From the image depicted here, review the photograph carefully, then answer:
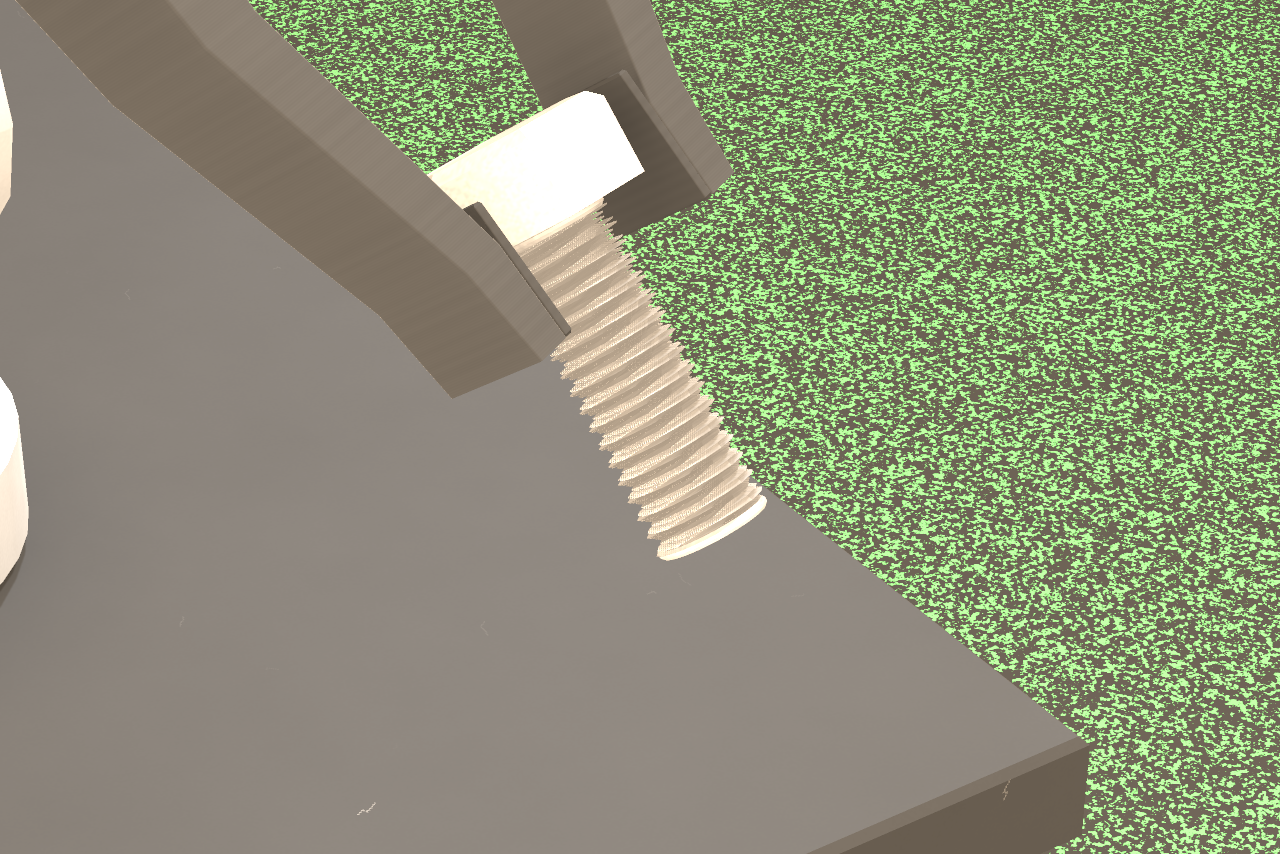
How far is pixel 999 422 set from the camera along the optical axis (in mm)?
2585

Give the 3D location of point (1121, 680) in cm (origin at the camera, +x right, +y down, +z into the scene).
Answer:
(32.2, 17.0, 231.1)

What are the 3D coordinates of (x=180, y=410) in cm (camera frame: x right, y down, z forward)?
(-11.9, -0.4, 89.4)

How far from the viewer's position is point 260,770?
2.514ft

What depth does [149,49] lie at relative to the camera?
0.495 meters

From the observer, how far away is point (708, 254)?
2.801 metres

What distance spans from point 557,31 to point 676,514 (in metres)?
0.080

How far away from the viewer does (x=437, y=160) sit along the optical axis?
2.937 metres

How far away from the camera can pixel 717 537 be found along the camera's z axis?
53.6 cm

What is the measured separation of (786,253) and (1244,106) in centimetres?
48.8

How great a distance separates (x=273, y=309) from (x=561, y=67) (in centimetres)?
39.5

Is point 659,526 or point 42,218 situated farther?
point 42,218

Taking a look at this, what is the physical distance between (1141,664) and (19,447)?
158.2 centimetres

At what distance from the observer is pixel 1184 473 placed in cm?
252.7

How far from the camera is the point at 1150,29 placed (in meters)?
3.157

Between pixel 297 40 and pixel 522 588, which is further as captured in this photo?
pixel 297 40

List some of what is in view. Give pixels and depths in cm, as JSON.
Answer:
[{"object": "bolt", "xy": [609, 318], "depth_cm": 53.5}]

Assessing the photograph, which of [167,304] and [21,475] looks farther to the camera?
[167,304]
